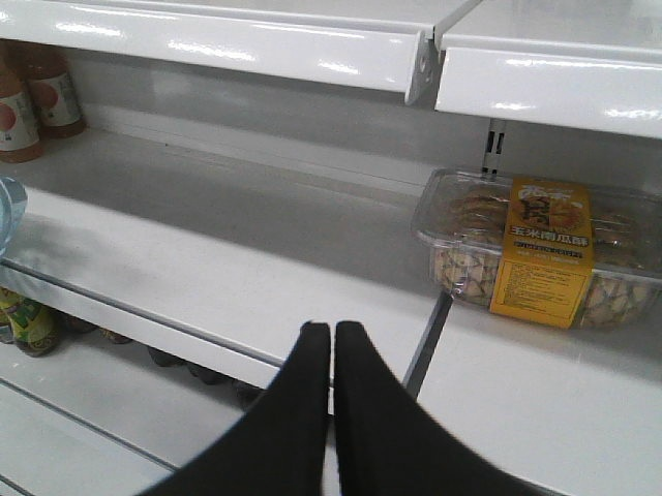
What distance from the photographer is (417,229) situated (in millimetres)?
486

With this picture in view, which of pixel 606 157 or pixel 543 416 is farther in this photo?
pixel 606 157

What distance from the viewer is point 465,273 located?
492mm

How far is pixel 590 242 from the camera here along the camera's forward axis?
449mm

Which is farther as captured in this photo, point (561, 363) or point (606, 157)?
point (606, 157)

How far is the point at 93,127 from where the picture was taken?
939 mm

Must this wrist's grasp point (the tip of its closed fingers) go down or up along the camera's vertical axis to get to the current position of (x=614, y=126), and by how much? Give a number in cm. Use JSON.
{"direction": "up", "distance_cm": 7.4}

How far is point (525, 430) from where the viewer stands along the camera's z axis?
39.9 cm

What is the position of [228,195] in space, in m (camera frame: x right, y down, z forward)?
(-0.149, -0.051, 0.727)

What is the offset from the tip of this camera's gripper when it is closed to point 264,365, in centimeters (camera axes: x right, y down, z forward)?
(-6.3, 9.2, 34.8)

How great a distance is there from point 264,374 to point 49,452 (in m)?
0.47

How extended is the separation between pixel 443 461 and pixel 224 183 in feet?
2.37

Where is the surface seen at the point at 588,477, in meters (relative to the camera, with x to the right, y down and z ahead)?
(0.180, 0.175, 0.365)

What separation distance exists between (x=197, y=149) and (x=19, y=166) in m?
0.28

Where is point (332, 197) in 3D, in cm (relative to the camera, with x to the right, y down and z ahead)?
(0.0, -4.7, 71.4)

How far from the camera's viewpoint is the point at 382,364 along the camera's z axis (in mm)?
96

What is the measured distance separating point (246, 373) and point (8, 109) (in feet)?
2.02

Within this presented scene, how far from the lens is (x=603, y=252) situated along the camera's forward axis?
443 mm

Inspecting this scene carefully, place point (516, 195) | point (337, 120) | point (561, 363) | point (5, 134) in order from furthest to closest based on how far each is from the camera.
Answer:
1. point (5, 134)
2. point (337, 120)
3. point (516, 195)
4. point (561, 363)

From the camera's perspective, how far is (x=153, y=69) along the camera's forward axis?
0.79m

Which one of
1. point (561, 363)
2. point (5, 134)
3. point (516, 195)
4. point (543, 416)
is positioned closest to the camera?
point (543, 416)

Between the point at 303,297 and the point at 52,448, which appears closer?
the point at 303,297

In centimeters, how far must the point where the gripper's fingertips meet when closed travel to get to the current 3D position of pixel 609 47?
18.0

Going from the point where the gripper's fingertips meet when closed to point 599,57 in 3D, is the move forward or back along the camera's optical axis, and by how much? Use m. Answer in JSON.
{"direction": "forward", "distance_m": 0.094}

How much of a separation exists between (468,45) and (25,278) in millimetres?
562

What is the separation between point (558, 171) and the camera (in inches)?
23.88

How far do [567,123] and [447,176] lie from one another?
1.142 feet
